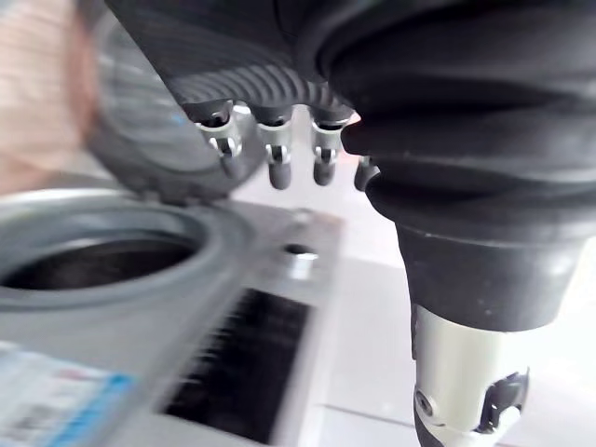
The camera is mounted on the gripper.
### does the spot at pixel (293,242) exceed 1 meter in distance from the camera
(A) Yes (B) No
B

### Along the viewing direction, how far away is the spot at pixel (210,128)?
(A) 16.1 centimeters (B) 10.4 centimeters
A

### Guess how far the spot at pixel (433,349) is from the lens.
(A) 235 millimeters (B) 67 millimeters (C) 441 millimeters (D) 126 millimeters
B

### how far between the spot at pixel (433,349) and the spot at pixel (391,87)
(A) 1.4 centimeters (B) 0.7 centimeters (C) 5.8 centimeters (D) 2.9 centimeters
C

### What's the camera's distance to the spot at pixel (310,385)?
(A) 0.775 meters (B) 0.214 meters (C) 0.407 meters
B

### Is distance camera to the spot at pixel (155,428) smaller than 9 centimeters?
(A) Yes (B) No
B

